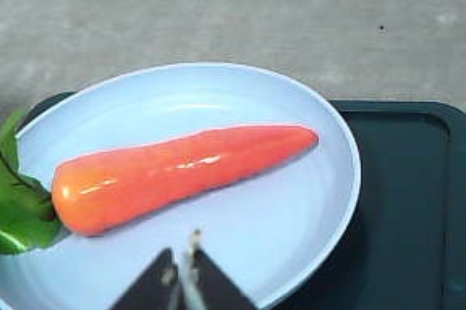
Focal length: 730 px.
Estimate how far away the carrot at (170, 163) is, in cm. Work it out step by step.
Actual size ≈ 12.2 cm
Edge pixels: (54, 207), (275, 124)
Size in pixels = √((275 − 54)² + (207 − 124)²) = 236 px
Distance = focal length × actual size ÷ size in pixels = 730 × 12.2 ÷ 236 = 37.7 cm
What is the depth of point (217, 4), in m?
0.547
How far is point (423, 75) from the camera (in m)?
0.438
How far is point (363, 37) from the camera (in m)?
0.478
